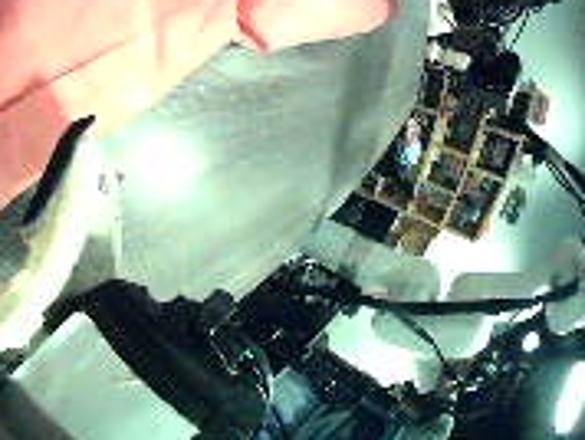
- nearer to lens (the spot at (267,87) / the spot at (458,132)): The spot at (267,87)
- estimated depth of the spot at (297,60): 19 cm
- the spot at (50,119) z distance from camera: 6 cm
